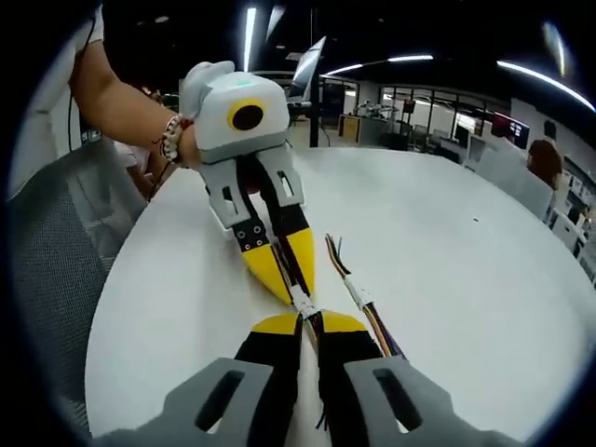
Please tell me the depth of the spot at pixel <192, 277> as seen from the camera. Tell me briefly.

I'd estimate 166 mm.

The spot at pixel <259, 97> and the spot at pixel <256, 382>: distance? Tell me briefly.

That's roughly 153 mm.

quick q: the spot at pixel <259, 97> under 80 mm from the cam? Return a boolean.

false

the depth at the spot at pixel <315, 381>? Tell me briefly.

It's 100 mm away.

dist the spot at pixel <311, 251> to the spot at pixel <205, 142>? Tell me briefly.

~115 mm

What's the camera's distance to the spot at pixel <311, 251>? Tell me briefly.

Looks like 147 mm.

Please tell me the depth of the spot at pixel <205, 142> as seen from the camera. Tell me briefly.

Roughly 124 mm from the viewpoint.

